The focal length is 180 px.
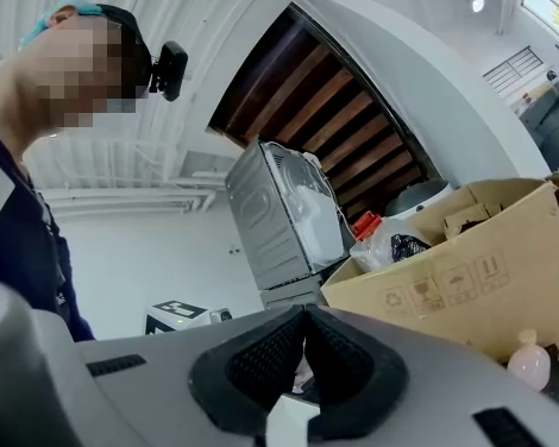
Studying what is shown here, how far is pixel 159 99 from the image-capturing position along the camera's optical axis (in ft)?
4.13

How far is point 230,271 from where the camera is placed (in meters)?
2.51

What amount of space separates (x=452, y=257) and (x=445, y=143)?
96.1 centimetres

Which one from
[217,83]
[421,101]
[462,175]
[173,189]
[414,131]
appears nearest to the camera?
[421,101]

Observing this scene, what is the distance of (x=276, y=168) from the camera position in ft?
3.16

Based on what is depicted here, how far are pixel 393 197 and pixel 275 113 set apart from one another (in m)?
1.67

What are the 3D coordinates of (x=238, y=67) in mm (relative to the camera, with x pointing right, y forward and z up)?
(-346, 1067, 1149)

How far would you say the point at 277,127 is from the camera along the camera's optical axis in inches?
64.77

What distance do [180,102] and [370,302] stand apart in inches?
74.52

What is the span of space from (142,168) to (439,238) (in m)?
2.76

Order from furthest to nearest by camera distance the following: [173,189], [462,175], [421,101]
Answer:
1. [173,189]
2. [462,175]
3. [421,101]

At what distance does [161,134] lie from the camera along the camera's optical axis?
1.60 meters

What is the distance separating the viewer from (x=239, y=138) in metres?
1.75

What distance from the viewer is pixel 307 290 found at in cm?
82.2

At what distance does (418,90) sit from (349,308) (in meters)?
0.97

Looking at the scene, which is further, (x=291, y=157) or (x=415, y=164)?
(x=415, y=164)

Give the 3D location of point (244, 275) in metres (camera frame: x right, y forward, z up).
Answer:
(-0.518, 2.593, -0.752)

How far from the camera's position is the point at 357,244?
615 mm

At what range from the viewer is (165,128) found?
156.3 cm

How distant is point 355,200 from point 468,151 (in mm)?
1708

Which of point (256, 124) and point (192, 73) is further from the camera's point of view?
point (256, 124)

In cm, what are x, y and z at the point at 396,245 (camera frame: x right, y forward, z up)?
(35.4, 47.5, -7.2)

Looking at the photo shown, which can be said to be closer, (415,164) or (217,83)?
(217,83)
